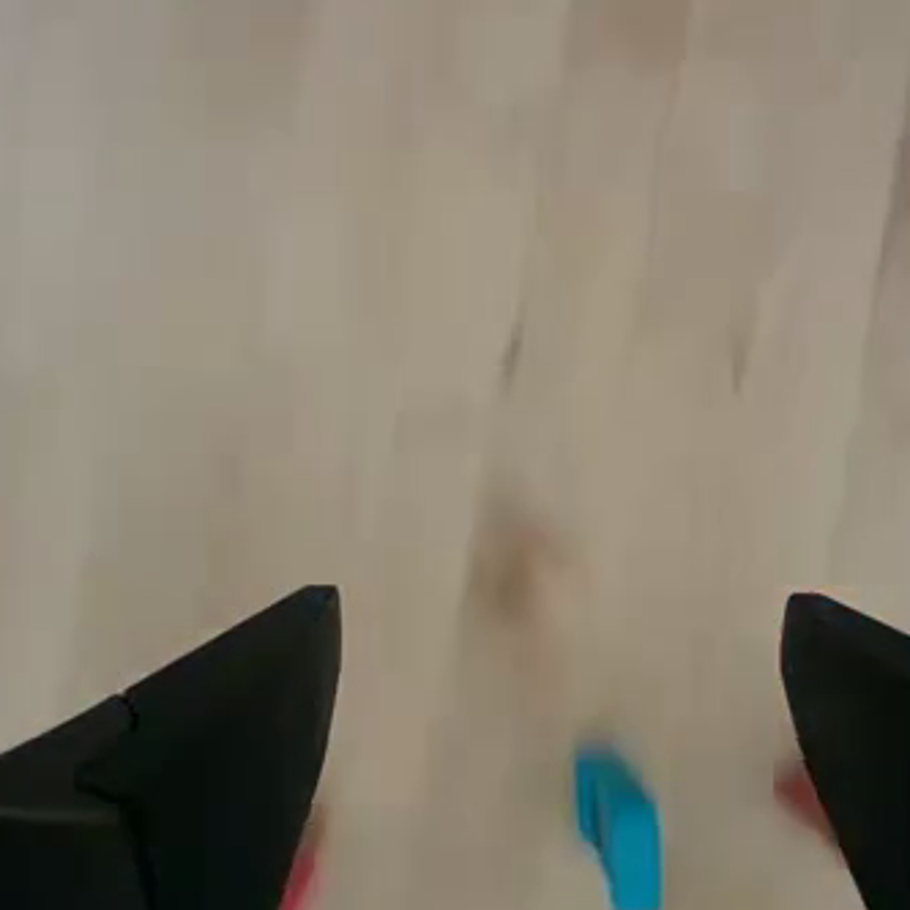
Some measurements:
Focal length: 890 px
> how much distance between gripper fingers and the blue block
roughly 19.9 centimeters
